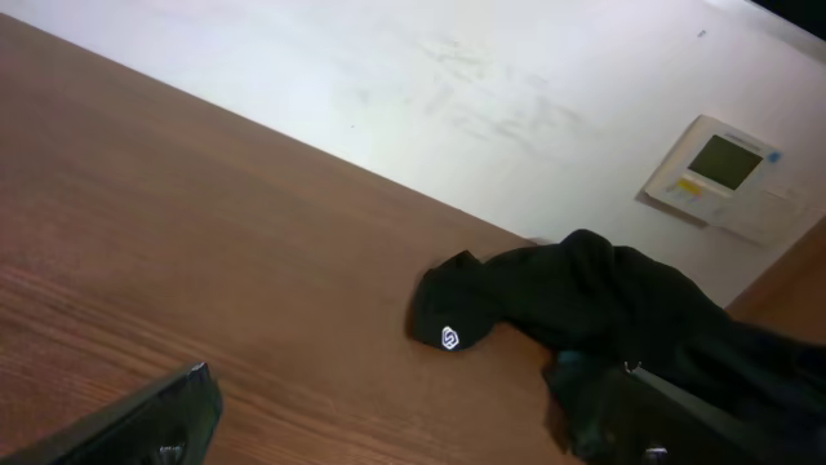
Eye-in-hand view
Question: How far should the end effector advance along its axis to be level with the black garment at pixel (598,301)?
Answer: approx. 29.7 centimetres

Question: How far is the black garment at pixel (598,301) displaced sideways from the gripper fingers?
Answer: 19.6 centimetres to the right

